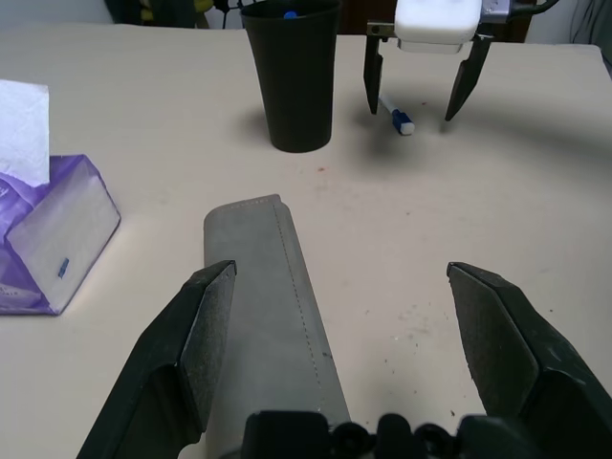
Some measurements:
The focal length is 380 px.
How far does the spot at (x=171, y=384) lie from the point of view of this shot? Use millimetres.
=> 76mm
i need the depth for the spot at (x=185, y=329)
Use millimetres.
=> 83mm
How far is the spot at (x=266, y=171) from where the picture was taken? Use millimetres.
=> 327mm
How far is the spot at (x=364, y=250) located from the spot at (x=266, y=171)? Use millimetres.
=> 126mm
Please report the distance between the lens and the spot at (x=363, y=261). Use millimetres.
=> 239mm
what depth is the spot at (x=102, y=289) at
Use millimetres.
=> 236mm
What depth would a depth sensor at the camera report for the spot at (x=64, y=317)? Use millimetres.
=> 220mm
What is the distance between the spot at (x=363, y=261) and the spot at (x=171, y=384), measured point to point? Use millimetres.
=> 176mm
